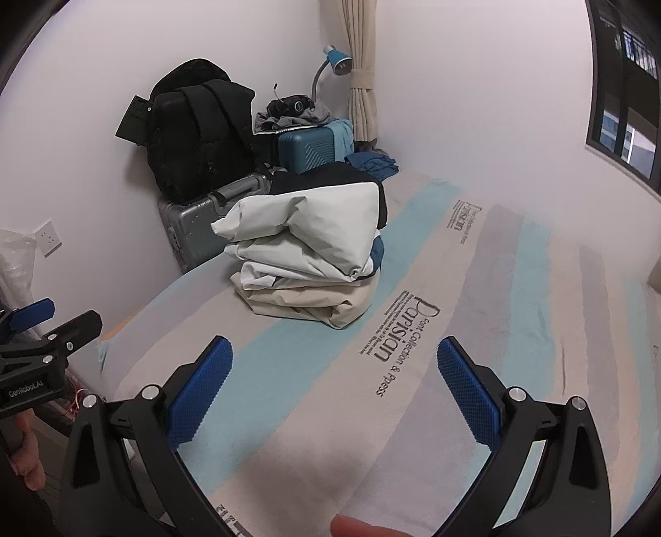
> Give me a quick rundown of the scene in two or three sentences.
A stack of folded cloth items sits on a bed covered in a striped sheet with printed text. Behind it, against white walls, are a black backpack, suitcases, a blue lamp and a tied beige curtain. Black gripper fingers with blue pads frame the bottom of the view, and a dark-framed window is at the upper right.
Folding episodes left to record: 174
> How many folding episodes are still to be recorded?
174 episodes
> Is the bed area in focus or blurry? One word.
Focused
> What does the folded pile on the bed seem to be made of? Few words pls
Fabric or cloth
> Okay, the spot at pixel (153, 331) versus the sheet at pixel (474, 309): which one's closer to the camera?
the spot at pixel (153, 331)
